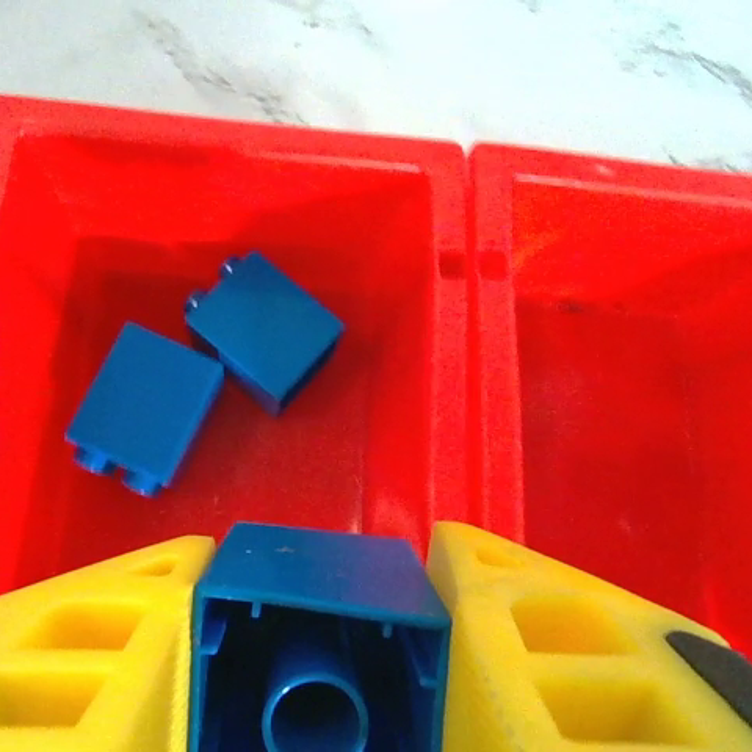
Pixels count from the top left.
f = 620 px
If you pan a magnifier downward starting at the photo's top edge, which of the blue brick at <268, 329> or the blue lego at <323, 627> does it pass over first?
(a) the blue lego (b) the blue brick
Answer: (b) the blue brick
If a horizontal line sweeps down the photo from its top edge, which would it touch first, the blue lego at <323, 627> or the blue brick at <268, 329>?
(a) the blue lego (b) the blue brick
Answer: (b) the blue brick
